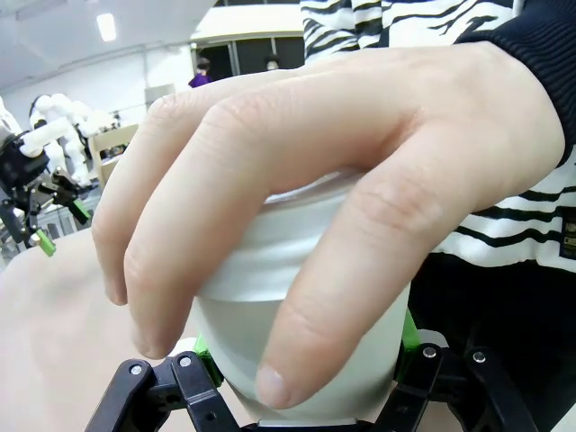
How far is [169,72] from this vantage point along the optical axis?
224.47 inches

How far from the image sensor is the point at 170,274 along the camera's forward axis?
74 mm

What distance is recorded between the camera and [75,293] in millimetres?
441

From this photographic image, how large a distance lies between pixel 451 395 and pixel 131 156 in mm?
124

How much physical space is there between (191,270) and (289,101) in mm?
45

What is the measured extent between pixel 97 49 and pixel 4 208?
578.2 cm

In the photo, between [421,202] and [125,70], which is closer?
[421,202]

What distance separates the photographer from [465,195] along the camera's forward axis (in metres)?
0.07

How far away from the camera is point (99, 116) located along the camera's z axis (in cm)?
195.0

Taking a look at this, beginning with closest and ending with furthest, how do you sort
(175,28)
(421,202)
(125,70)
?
(421,202), (175,28), (125,70)

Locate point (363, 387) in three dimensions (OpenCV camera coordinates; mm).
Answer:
(24, 53, 95)

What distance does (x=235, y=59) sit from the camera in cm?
610.4

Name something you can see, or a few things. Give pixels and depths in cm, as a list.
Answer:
- cup (245, 337): 8.9 cm

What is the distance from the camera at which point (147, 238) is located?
0.07 metres

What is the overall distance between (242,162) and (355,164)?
2.8 centimetres

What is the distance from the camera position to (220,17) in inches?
214.42

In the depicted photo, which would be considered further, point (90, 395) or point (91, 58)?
point (91, 58)

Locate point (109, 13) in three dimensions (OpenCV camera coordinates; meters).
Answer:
(-2.180, -2.565, 2.989)
